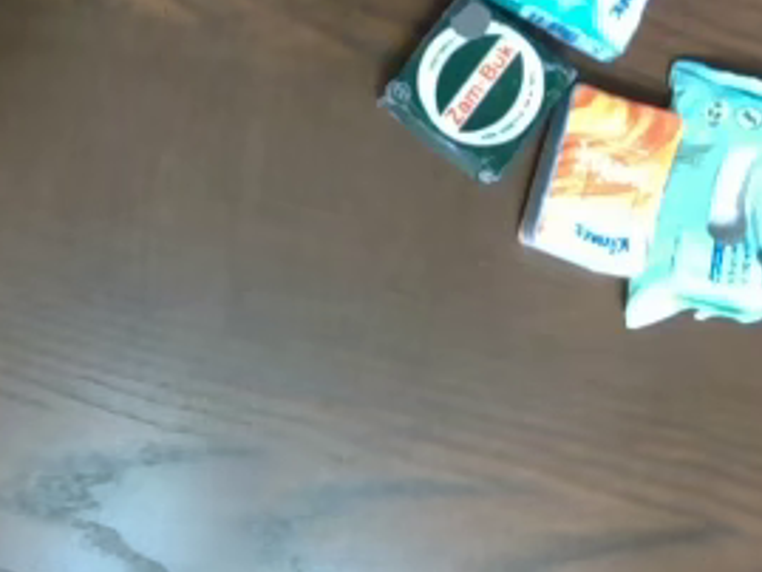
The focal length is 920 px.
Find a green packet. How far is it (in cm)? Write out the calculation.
Position in the image: (477, 89)
Endpoints: (432, 146), (523, 31)
Apparent size = sqrt((523 - 432)**2 + (146 - 31)**2) = 147 px
Physical size ~ 6.5 cm
Distance = focal length * physical size / apparent size = 920 * 6.5 / 147 = 40.7 cm
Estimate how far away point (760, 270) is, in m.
0.407
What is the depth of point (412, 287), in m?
0.419
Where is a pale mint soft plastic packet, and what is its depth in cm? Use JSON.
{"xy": [760, 134], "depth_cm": 40.0}
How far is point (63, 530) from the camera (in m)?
0.399
